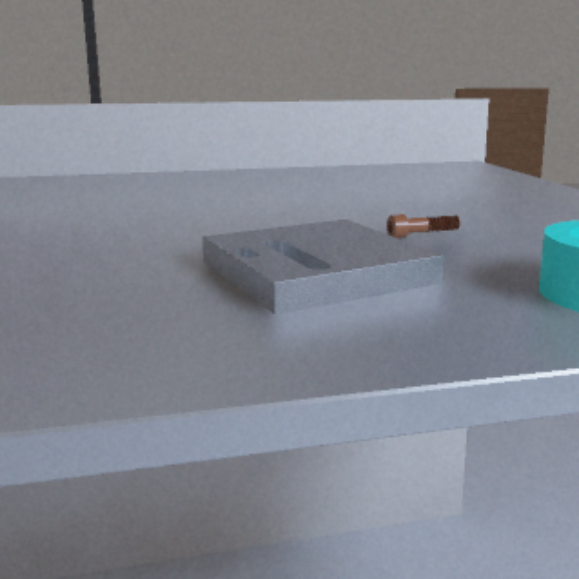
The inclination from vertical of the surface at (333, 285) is 0 degrees.
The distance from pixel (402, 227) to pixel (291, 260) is 192 mm.
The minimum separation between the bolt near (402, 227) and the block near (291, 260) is 46 mm.
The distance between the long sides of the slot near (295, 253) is 20 mm.
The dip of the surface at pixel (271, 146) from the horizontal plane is 90 degrees.
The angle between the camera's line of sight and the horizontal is 19 degrees.
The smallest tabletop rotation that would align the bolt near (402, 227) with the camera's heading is 77 degrees.
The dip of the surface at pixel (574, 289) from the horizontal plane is 90 degrees.
